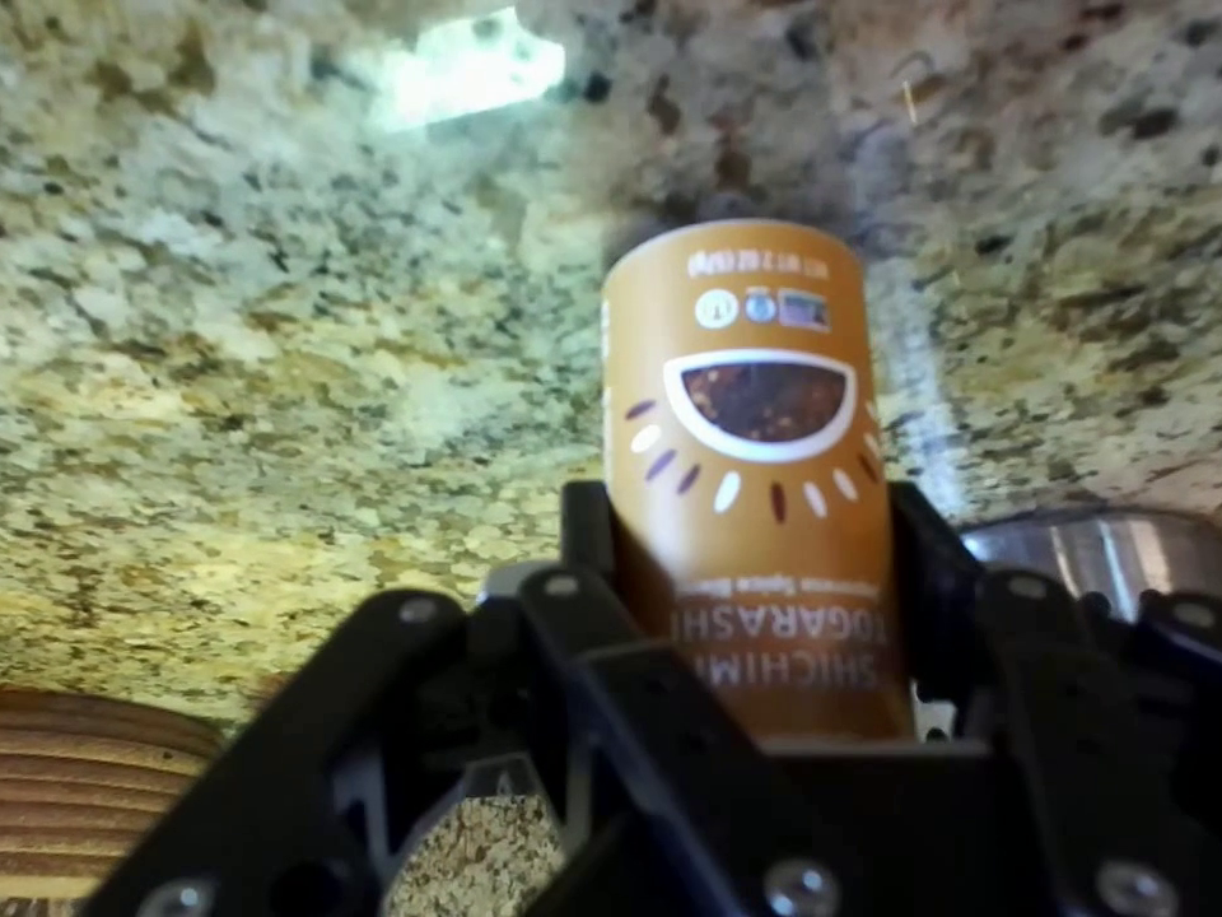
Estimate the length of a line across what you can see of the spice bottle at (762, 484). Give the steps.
Real span ≈ 4.4 cm
Edges: (611, 501), (882, 472)
Span in the image = sqrt((882 - 611)^2 + (501 - 472)^2) = 273 px
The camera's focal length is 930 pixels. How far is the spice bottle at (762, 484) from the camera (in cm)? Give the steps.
Depth = focal length * real span / span in the image = 930 * 4.4 / 273 = 15.0 cm
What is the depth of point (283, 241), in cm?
17.5
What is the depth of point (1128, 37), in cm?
13.9
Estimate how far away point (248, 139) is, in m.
0.154
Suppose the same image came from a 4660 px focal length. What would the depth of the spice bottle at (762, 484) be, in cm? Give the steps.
Depth = focal length * real span / span in the image = 4660 * 4.4 / 273 = 75.1 cm
